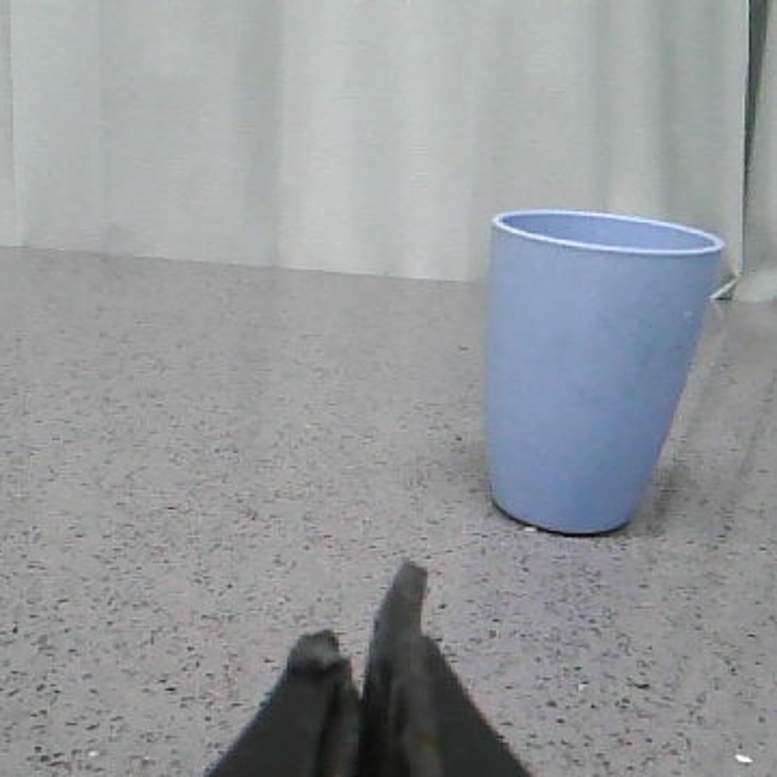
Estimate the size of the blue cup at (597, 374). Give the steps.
True size ≈ 12.1 cm
Opposite edges: (587, 531), (608, 217)
Size in the image = √((608 - 587)² + (531 - 217)²) = 315 px
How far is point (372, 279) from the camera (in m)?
0.768
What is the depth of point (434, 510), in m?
0.397
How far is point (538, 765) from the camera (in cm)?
25.9
